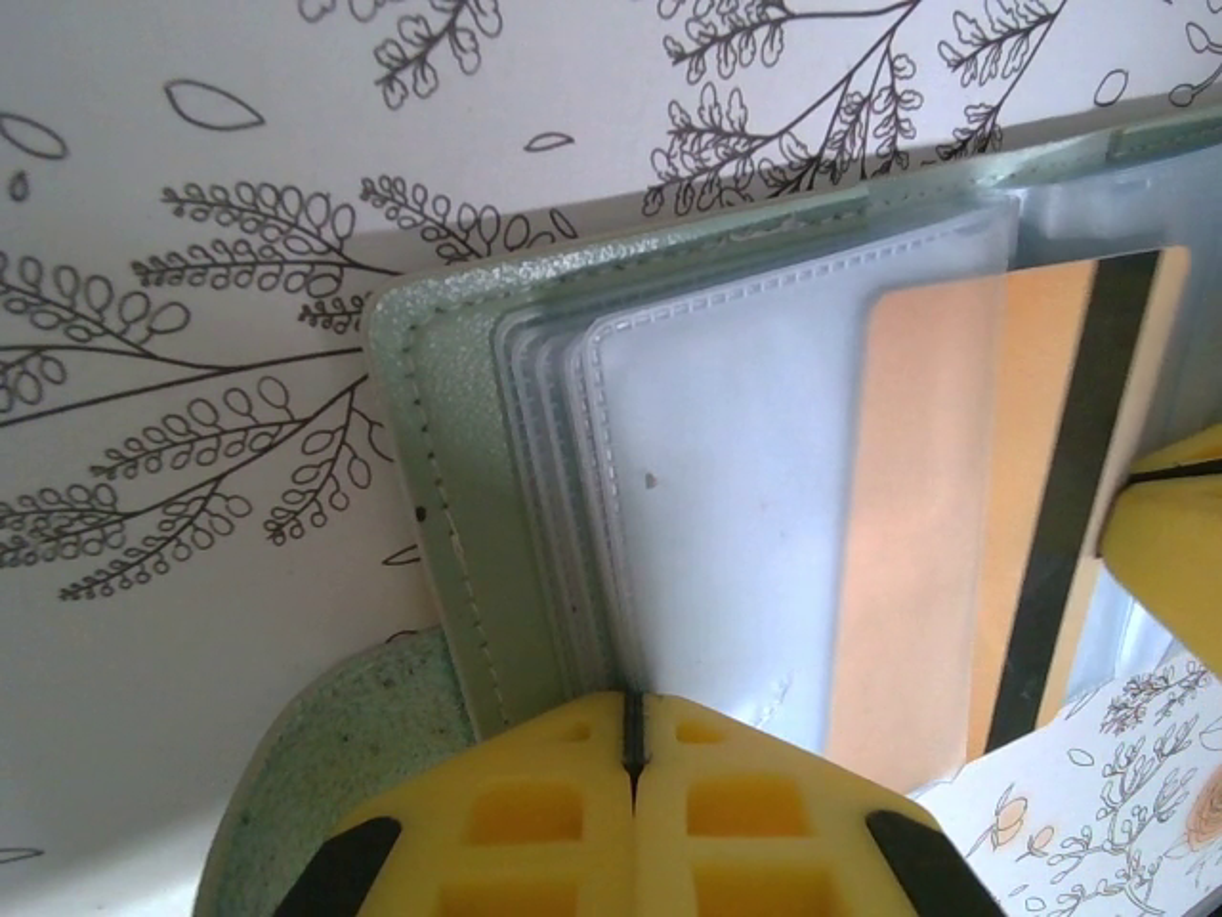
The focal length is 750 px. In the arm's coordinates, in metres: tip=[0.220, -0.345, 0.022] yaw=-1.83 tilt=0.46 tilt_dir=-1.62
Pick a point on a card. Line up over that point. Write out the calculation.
Card: pixel (938, 516)
Spot straight below the gripper: (604, 693)
Offset right in the image ≈ 0.045 m
Offset up in the image ≈ 0.022 m
Image right, in the arm's axes = (cos(yaw), sin(yaw)) = (cos(-1.83), sin(-1.83)) = (-0.256, -0.967)
Image up, in the arm's axes = (-sin(yaw), cos(yaw)) = (0.967, -0.256)
Move = offset right * image right + offset up * image up = 0.045 * (-0.256, -0.967) + 0.022 * (0.967, -0.256) = (0.010, -0.049) m
Target = tip + move = (0.220, -0.345) + (0.010, -0.049) = (0.230, -0.394) m
Distance to move = sqrt(0.010^2 + (-0.049)^2) = 0.050 m
Lined up before moving (within 0.02 m)? 0.050 >= 0.02, so no
